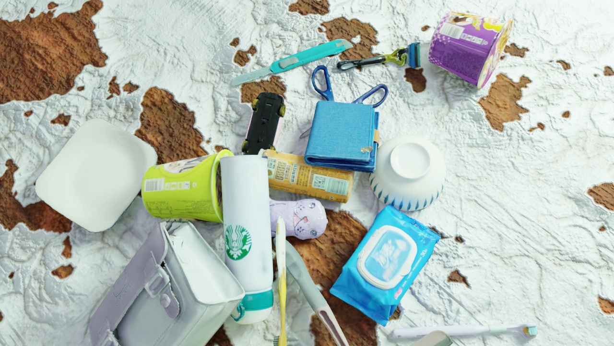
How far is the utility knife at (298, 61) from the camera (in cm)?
77.1
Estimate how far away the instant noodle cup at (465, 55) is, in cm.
70.4
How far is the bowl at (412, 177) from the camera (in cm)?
65.6
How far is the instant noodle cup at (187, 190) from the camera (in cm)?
66.0
